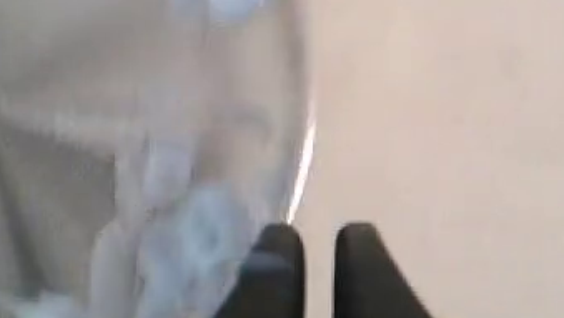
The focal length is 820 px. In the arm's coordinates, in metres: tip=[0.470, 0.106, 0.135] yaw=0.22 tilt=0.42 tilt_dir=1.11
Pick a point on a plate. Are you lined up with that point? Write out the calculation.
Plate: at (14, 117)
Where the gripper would land: (193, 146)
Offset right in the picture ≈ -0.054 m
Offset up in the picture ≈ 0.010 m
Picture right, in the arm's axes = (cos(yaw), sin(yaw)) = (cos(0.22), sin(0.22)) = (0.976, 0.218)
Picture up, in the arm's axes = (-sin(yaw), cos(yaw)) = (-0.218, 0.976)
Move = offset right × picture right + offset up × picture up = -0.054 × (0.976, 0.218) + 0.010 × (-0.218, 0.976) = (-0.055, -0.002) m
New position = tip + move = (0.470, 0.106) + (-0.055, -0.002) = (0.415, 0.104) m
Distance to move = √((-0.055)² + (-0.002)²) = 0.055 m
Lined up (within 0.02 m)? 0.055 ≥ 0.02, so no
